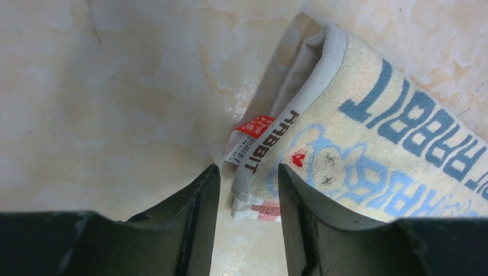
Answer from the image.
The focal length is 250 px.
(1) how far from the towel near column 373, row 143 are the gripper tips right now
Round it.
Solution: Roughly 4 inches.
